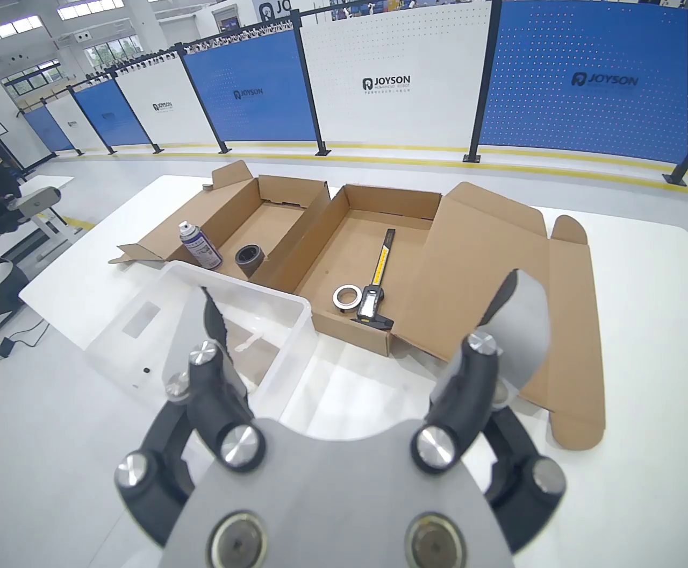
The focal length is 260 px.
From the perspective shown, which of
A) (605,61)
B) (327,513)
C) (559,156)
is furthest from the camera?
(559,156)

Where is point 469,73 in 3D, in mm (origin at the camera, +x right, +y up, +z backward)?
(915, 1455, -1789)

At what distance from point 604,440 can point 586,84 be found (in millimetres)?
2334

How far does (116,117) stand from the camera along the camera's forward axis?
11.907ft

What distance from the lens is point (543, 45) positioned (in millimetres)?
1497

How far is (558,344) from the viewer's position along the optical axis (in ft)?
1.104

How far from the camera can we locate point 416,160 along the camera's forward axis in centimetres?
225.9

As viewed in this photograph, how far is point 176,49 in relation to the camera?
248.4 centimetres

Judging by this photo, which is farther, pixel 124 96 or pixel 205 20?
pixel 124 96

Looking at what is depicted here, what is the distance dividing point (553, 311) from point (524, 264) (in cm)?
8.3

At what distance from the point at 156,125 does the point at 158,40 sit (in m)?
1.103

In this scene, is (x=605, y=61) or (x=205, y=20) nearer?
(x=605, y=61)

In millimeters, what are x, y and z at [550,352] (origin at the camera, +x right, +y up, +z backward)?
(276, -105, -332)

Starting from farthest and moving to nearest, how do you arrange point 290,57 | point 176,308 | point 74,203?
point 74,203 → point 290,57 → point 176,308

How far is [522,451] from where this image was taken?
7.1cm

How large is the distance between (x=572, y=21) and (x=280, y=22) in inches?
82.53

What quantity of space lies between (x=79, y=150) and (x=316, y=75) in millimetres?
5656

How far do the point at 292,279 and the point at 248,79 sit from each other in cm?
291.9

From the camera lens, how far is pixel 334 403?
0.346 meters

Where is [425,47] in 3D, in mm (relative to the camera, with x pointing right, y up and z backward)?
(593, 1643, -1778)

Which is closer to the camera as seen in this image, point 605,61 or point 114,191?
point 605,61

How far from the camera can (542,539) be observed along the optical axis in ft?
0.733

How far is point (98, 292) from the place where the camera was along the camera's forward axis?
58.2cm
